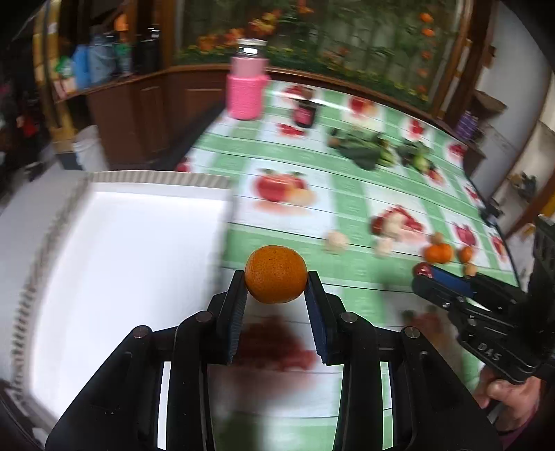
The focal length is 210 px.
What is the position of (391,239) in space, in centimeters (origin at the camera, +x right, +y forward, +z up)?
(15.7, 25.9, -1.6)

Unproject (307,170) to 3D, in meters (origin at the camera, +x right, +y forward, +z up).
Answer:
(0.053, 0.341, 0.093)

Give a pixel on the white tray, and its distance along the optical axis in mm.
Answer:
(114, 250), 189 mm

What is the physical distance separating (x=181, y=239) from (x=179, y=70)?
50.08 inches

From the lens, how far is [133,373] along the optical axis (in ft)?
0.144

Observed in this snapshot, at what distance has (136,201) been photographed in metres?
0.234

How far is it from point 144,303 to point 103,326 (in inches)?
2.15

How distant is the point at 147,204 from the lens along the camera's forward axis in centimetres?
23.5

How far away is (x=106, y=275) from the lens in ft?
0.556

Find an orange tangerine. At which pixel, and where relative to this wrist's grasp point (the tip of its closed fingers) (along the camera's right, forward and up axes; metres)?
[276,274], offset (0.001, -0.026, 0.011)

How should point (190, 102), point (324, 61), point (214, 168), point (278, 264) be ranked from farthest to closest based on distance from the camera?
1. point (190, 102)
2. point (324, 61)
3. point (214, 168)
4. point (278, 264)

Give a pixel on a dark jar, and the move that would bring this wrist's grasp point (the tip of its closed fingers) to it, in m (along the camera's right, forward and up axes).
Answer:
(305,113), offset (0.067, 0.289, 0.284)

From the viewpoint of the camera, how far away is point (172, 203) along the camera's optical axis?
0.245 meters

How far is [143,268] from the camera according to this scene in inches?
7.36

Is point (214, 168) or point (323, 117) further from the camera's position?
point (323, 117)

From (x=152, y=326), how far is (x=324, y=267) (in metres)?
0.190

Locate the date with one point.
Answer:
(422,270)

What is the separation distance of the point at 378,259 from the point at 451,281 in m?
0.114

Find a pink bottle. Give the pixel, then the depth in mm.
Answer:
(247, 88), 371 mm

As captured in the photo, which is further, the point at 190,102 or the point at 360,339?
the point at 190,102

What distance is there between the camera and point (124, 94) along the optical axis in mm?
863

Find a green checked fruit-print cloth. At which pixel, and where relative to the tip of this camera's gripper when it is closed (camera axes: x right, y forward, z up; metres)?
(350,208), offset (0.112, 0.170, 0.062)

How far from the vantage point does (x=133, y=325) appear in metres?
0.150
